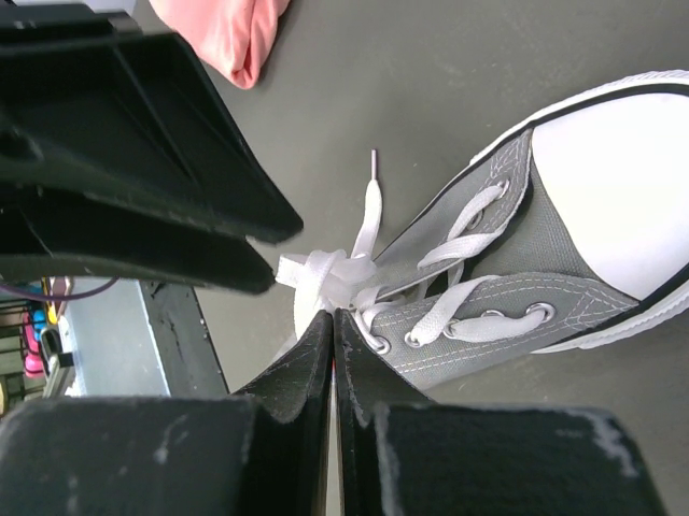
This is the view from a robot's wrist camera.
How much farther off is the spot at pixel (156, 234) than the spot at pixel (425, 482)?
Around 128 mm deeper.
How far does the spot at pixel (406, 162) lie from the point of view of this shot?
It's roughly 242 mm from the lens.
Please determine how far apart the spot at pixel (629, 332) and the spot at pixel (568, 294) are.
Roughly 31 mm.
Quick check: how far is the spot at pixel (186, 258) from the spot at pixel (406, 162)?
Estimated: 138 mm.
